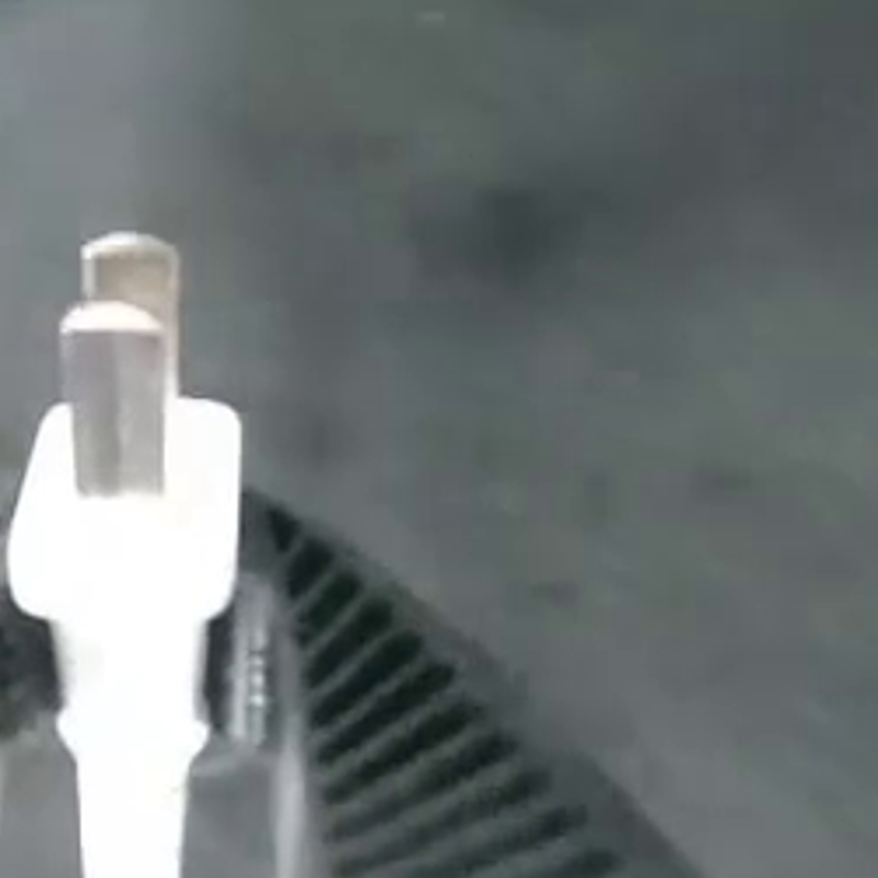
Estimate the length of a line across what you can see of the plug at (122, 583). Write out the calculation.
Physical size: about 1.6 cm
Opposite edges: (7, 562), (228, 603)
Size in the image = sqrt((228 - 7)^2 + (603 - 562)^2) = 225 px
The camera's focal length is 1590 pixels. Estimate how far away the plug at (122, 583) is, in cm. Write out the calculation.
Distance from the camera = focal length * physical size / size in the image = 1590 * 1.6 / 225 = 11.3 cm
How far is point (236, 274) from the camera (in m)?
0.143
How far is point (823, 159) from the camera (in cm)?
12.7
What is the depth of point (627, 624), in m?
0.144
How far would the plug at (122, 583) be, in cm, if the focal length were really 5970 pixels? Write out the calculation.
Distance from the camera = focal length * physical size / size in the image = 5970 * 1.6 / 225 = 42.5 cm
